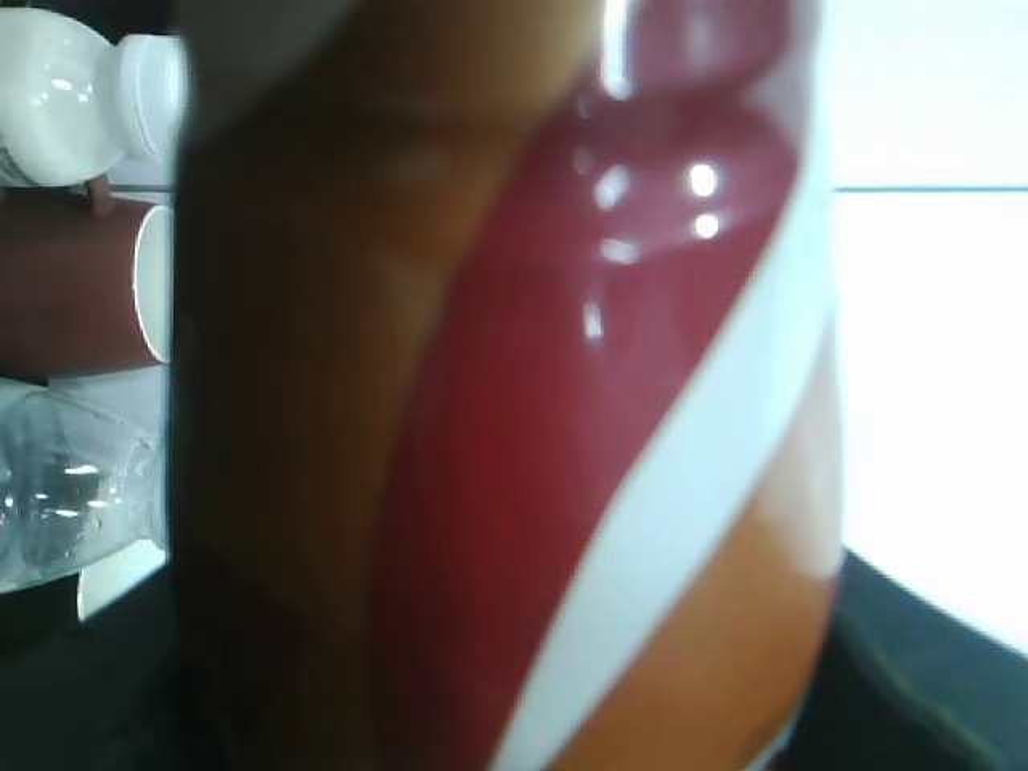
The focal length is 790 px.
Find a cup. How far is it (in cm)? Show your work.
Position in the image: (84, 257)
Opposite edges: (85, 195), (85, 373)
Span in the image = 373 - 195 = 178 px
True span ~ 8.3 cm
Distance from the camera = focal length * true span / span in the image = 790 * 8.3 / 178 = 36.8 cm
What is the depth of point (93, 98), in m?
0.24
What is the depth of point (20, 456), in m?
0.22
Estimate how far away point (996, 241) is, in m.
0.46
